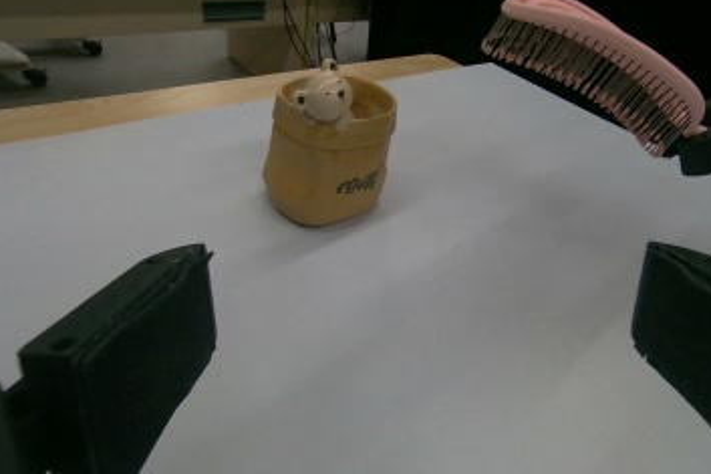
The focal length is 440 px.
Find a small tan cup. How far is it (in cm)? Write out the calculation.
Location: (325, 166)
Edges: (270, 141), (385, 160)
Span in the image = sqrt((385 - 270)^2 + (160 - 141)^2) = 117 px
True span ≈ 7.5 cm
Depth = focal length * true span / span in the image = 440 * 7.5 / 117 = 28.2 cm
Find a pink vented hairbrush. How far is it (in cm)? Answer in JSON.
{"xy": [552, 37], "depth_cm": 21.8}
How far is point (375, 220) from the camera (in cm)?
31.3
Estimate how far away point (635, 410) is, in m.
0.229
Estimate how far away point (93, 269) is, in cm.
23.7
